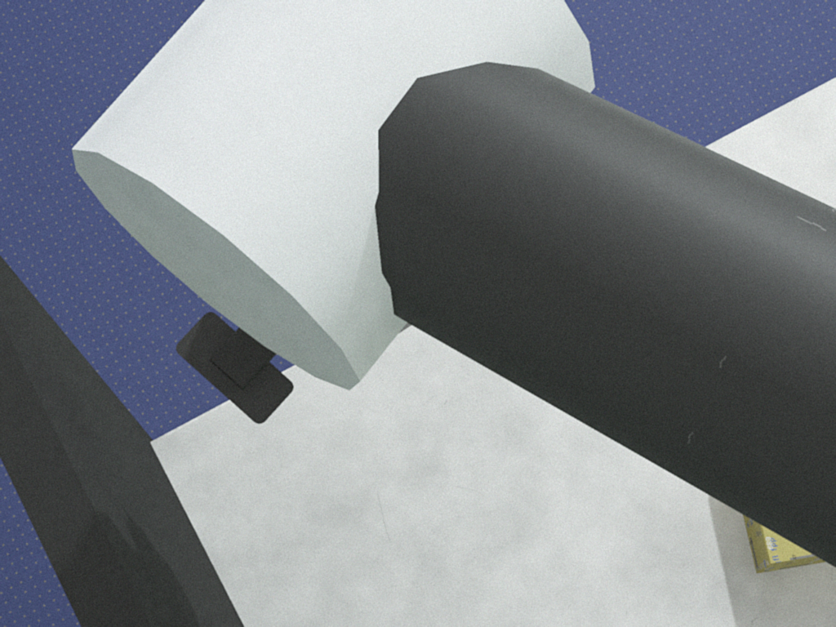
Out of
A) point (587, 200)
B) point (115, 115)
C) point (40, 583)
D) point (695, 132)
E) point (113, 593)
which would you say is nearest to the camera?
point (587, 200)

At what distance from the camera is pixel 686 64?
167.8cm

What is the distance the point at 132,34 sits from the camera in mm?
1697

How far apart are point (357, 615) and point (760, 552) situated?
24.2 centimetres

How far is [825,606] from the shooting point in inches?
35.08

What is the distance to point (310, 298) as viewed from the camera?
36.7 centimetres

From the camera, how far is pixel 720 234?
341 millimetres

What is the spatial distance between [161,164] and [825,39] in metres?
1.45

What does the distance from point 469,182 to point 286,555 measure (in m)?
0.58

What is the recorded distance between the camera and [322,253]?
366 mm

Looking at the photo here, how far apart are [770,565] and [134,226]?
0.55 meters

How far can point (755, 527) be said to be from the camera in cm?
88.0

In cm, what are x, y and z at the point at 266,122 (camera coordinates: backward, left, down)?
(-36.6, 3.7, -4.7)

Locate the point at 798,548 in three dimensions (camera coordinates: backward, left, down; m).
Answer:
(-0.863, -0.220, 0.136)

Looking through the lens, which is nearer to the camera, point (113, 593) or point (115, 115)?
point (115, 115)

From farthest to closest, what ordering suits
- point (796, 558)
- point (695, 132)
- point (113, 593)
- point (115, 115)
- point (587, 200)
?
point (695, 132) > point (796, 558) > point (113, 593) > point (115, 115) > point (587, 200)

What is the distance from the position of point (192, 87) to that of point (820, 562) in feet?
2.09

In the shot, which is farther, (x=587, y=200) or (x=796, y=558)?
(x=796, y=558)

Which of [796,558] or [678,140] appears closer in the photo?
[678,140]

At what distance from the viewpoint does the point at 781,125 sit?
985 mm

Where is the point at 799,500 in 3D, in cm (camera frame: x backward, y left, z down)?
(-33.3, -8.5, 4.2)

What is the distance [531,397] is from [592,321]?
58.7 cm

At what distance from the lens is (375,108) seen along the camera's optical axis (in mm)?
371
